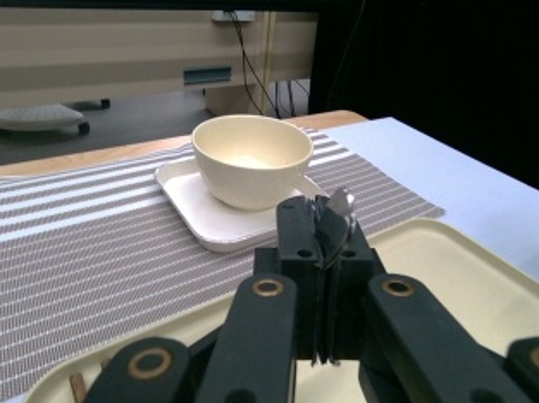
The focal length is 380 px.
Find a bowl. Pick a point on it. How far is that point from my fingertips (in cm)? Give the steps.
Where the fingertips would meet: pixel (305, 230), depth ≈ 11.4 cm
Bowl: pixel (252, 150), depth ≈ 42.4 cm
Ahead = object depth - fingertip depth = 42.4 - 11.4 = 31.0 cm
Right of the fingertips ≈ -3.3 cm
Down from the fingertips ≈ -7.0 cm
Straight-line distance = √(ahead² + right² + down²) = √(31.0² + (-3.3)² + (-7.0)²) = 32.0 cm
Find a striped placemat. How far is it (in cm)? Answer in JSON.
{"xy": [83, 262], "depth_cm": 30.5}
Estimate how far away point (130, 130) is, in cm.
188.6
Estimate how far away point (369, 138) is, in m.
0.571
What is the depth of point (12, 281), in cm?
28.3
